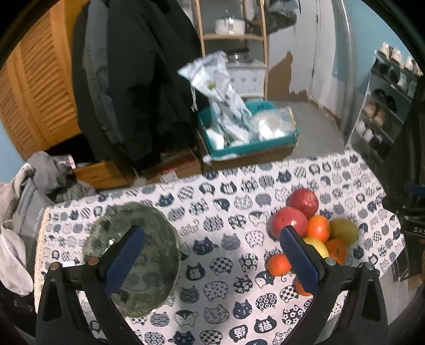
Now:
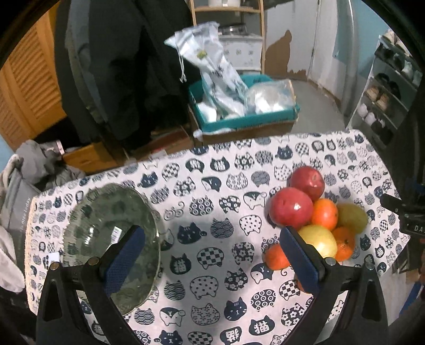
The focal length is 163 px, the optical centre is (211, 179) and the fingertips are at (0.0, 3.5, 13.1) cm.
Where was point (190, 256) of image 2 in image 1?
[204, 265]
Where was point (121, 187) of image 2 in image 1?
[142, 205]
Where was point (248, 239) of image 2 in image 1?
[252, 251]
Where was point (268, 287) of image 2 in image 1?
[270, 291]
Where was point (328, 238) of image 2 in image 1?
[322, 248]
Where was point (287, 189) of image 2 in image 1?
[285, 209]
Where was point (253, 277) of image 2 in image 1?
[257, 283]
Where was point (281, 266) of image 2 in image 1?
[282, 272]
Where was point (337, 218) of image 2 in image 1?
[330, 232]
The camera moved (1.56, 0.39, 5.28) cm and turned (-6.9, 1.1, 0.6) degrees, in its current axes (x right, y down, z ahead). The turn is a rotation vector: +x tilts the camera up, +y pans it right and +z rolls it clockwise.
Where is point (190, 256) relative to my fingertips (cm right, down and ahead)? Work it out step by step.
Match in image 1: (204, 265)
Lens distortion: too large to triangulate
Estimated depth ≈ 22.8 cm
Right of the camera ≈ -3.2 cm
Down from the camera ≈ 11.8 cm
From the fingertips = (right, down, depth) − fingertips = (-3.2, 11.8, 22.8) − (0.0, 3.5, 13.1) = (-3.2, 8.3, 9.7) cm
Between the fingers? no
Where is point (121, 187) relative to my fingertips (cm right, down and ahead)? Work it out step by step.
Match in image 1: (142, 205)
Lens distortion: too large to triangulate
Estimated depth ≈ 27.5 cm
Right of the camera ≈ -16.9 cm
Down from the camera ≈ 1.6 cm
From the fingertips = (right, down, depth) − fingertips = (-16.9, 1.6, 27.5) − (0.0, 3.5, 13.1) = (-16.9, -1.9, 14.4) cm
Between the fingers? no
